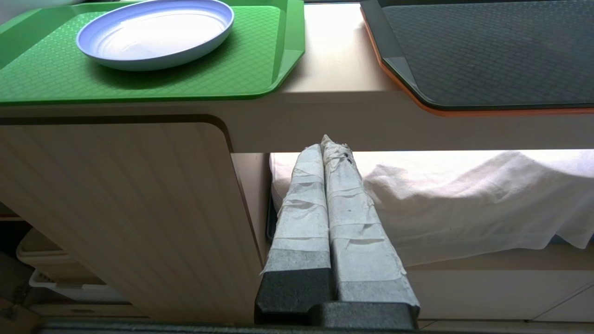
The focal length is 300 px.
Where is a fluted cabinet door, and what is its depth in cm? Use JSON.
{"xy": [116, 209], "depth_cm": 49.3}
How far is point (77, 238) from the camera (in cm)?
57.0
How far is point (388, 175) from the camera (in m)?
0.607
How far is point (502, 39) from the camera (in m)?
0.371
